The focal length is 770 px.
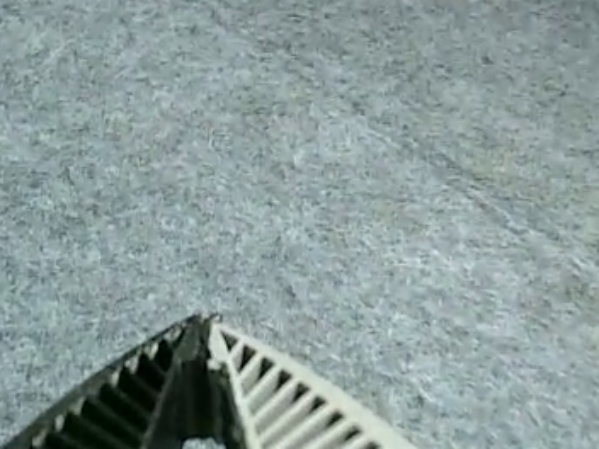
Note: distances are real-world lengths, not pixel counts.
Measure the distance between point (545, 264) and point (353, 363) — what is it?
0.064 m

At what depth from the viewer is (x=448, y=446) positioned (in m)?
0.193

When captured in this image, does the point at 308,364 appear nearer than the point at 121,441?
No

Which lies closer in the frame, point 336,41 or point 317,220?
point 317,220

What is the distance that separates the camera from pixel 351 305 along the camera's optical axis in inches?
8.34

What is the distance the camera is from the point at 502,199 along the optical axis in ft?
0.766

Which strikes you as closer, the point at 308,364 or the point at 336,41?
the point at 308,364

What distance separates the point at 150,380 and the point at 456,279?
123 mm

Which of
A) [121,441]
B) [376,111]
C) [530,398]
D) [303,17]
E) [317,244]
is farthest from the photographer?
[303,17]

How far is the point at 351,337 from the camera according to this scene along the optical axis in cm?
20.7

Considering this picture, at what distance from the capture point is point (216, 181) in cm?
23.1

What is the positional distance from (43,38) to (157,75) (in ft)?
0.142

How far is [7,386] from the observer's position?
0.633 feet

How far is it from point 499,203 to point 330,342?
2.71 inches

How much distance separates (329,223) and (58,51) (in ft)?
0.363

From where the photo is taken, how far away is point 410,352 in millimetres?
205

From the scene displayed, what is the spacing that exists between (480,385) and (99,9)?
177mm

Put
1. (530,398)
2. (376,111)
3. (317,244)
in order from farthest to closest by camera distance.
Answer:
(376,111) → (317,244) → (530,398)

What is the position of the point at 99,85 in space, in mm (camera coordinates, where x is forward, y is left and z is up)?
(248, 65, 45)

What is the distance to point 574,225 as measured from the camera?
230 mm

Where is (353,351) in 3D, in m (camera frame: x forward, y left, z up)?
(0.205, -0.014, -0.034)

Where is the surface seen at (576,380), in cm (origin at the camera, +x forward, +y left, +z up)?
(20.4, -7.1, -4.0)

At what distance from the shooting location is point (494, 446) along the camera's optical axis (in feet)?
0.636
